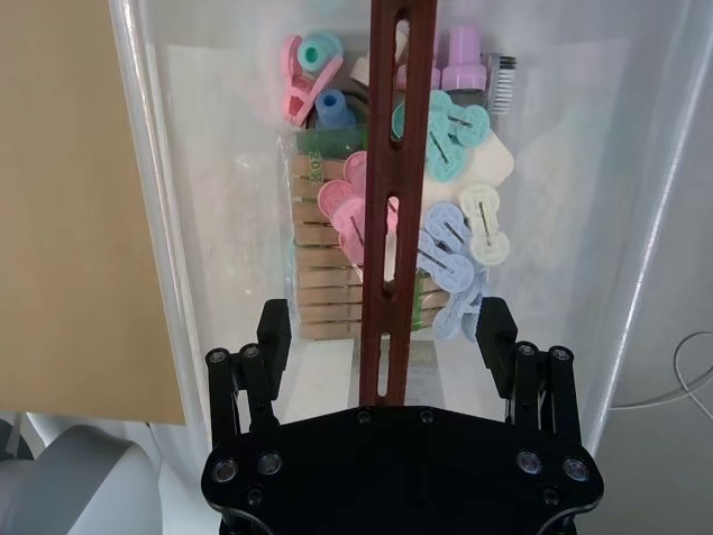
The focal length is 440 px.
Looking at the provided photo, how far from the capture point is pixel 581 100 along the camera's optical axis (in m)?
0.280

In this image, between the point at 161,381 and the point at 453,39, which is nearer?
the point at 453,39

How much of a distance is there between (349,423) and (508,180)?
0.764 feet

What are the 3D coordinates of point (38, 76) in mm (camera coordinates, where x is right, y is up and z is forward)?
(-249, 149, 341)

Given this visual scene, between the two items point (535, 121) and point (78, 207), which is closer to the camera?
point (535, 121)

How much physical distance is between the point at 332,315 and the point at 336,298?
1.3 cm

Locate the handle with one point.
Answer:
(375, 133)

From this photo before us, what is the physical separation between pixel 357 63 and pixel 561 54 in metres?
0.126

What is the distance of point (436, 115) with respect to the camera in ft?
0.866

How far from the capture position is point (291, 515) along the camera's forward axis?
98 millimetres

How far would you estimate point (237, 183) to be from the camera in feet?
1.044

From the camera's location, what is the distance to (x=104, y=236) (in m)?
0.393

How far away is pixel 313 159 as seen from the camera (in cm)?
29.3

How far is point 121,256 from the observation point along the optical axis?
1.312ft

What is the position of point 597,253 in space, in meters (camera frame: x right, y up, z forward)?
(0.177, 0.010, 0.323)

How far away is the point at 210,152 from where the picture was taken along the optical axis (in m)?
0.310

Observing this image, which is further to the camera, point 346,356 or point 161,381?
point 161,381

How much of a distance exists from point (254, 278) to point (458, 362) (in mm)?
172
